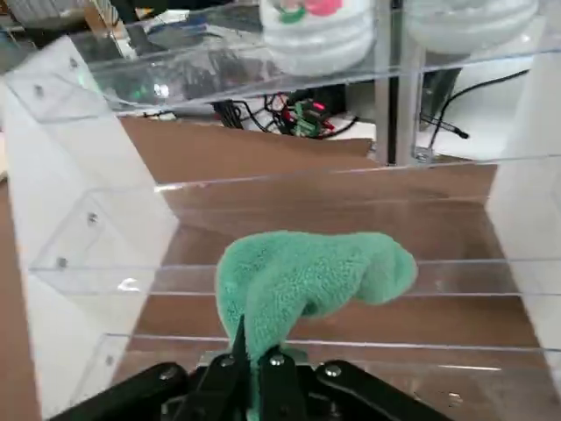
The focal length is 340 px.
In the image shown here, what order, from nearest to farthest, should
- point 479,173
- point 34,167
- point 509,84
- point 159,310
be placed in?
point 34,167 < point 159,310 < point 479,173 < point 509,84

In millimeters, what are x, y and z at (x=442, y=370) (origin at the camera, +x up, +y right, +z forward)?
(-115, 116, 243)

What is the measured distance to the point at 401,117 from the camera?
0.349 metres

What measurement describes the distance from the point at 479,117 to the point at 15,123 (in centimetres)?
50.5

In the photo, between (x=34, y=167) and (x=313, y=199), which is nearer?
(x=34, y=167)

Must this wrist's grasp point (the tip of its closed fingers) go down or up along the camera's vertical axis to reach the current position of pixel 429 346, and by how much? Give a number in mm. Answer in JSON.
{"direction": "down", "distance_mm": 49}

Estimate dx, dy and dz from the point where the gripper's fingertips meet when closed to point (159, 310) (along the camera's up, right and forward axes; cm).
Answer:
(-4.2, -11.1, 17.3)

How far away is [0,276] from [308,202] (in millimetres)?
386

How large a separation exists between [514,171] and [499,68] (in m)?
0.354

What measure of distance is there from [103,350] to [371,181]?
1.030 ft

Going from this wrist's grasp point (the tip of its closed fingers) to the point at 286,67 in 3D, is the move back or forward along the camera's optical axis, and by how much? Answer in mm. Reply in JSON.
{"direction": "forward", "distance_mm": 38}

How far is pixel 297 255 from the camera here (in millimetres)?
140

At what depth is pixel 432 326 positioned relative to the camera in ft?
0.886

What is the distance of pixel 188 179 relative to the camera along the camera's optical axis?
473 mm

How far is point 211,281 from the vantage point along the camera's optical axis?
0.833 feet

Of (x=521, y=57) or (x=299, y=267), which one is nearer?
(x=299, y=267)

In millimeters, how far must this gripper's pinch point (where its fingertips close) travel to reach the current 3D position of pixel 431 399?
154

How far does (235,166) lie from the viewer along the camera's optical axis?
47.1 centimetres

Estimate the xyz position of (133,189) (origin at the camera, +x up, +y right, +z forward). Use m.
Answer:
(0.023, -0.145, 0.331)

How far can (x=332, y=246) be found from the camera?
0.141 meters

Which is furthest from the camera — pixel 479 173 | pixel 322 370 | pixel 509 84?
pixel 509 84

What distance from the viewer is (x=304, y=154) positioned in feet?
1.490

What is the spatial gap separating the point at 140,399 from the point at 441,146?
0.436m

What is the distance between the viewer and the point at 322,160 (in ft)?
1.438

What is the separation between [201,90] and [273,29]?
0.056 m

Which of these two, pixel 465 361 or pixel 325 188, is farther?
pixel 325 188

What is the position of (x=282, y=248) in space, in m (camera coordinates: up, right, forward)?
(-0.016, 0.000, 0.144)
